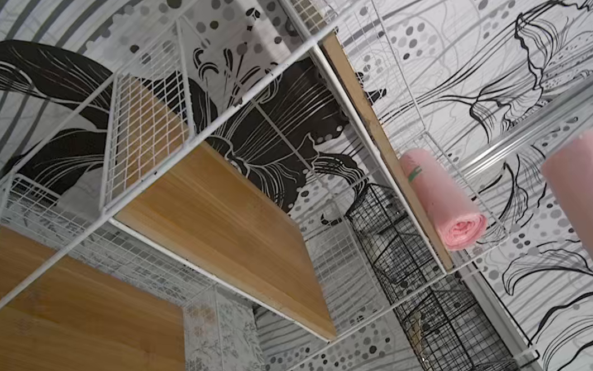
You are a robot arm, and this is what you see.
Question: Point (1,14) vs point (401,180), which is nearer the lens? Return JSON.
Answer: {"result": "point (401,180)"}

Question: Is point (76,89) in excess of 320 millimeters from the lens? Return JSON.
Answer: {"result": true}

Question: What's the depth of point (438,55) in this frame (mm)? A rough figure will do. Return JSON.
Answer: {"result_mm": 606}

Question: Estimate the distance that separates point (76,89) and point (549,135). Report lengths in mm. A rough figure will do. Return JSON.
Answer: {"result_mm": 809}

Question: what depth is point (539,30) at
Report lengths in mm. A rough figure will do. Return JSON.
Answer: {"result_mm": 629}

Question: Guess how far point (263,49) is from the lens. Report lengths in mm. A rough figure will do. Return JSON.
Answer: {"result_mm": 534}

